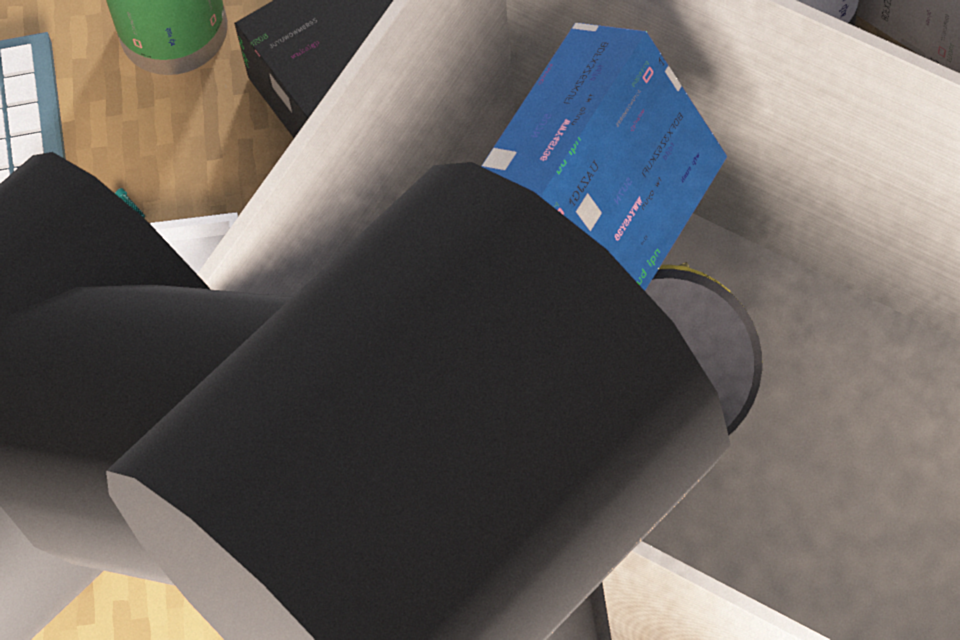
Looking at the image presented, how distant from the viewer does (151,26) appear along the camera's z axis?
1315mm

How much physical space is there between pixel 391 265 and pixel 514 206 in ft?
0.096

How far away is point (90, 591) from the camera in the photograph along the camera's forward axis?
1.223 meters

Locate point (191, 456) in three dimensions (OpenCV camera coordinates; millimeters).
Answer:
(-60, 28, 522)

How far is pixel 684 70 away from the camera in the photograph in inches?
46.55

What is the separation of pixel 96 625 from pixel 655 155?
36.5 cm

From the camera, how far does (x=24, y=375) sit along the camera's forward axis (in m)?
0.608

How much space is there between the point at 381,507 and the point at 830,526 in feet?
2.395

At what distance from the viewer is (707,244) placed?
1.287 metres

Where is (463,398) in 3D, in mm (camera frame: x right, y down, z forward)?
(-3, 16, 519)

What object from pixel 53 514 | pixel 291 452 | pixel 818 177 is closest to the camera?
pixel 291 452

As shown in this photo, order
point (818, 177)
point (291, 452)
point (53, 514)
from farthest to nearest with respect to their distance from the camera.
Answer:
point (818, 177)
point (53, 514)
point (291, 452)

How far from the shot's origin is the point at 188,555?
0.543 metres

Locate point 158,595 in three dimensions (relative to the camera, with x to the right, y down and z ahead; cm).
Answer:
(-15.6, 13.4, 122.0)

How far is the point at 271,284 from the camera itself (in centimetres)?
111.3

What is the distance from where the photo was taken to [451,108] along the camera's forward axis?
1220 millimetres

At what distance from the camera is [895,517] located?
1213mm

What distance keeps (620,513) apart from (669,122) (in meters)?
0.566

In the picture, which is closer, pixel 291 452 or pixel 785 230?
pixel 291 452

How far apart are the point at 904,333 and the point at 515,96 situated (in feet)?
0.765

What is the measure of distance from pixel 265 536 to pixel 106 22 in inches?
35.74

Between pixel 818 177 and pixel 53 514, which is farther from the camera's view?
pixel 818 177
